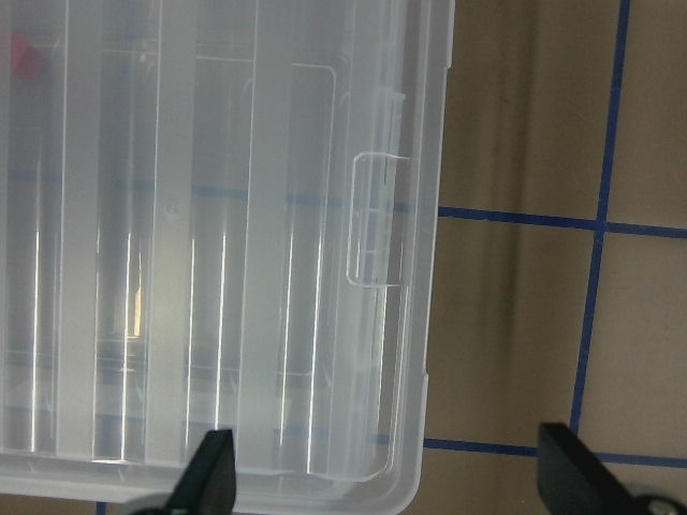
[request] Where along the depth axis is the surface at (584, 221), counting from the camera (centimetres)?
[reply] Roughly 50.0 centimetres.
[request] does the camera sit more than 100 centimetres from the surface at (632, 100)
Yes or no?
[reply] No.
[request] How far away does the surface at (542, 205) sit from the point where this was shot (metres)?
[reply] Roughly 0.499 metres.
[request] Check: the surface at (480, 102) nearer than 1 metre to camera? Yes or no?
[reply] Yes.
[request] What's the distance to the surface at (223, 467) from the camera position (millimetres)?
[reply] Roughly 134 millimetres.
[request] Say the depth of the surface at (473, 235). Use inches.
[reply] Roughly 19.7 inches.
